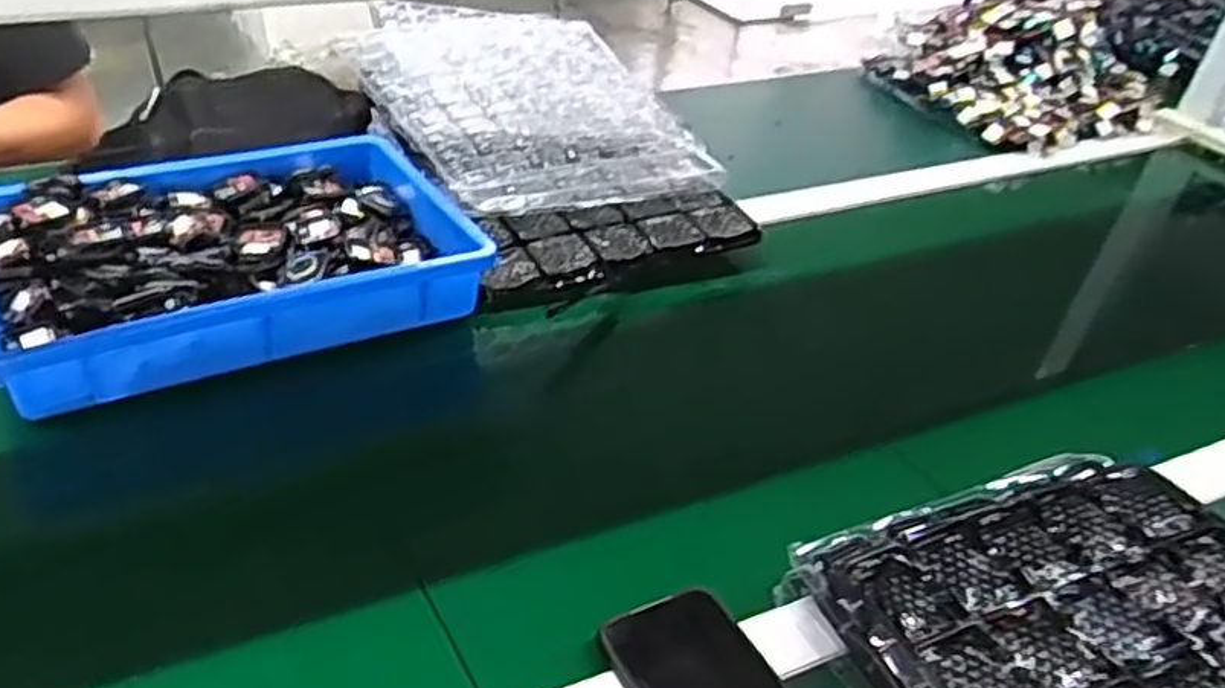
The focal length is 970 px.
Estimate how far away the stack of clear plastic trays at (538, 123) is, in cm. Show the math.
Edge pixels: (352, 52), (723, 182)
Actual span: about 38.9 cm
Span in pixels = sqrt((723 - 352)^2 + (182 - 52)^2) = 393 px
Depth = focal length * actual span / span in pixels = 970 * 38.9 / 393 = 96.0 cm
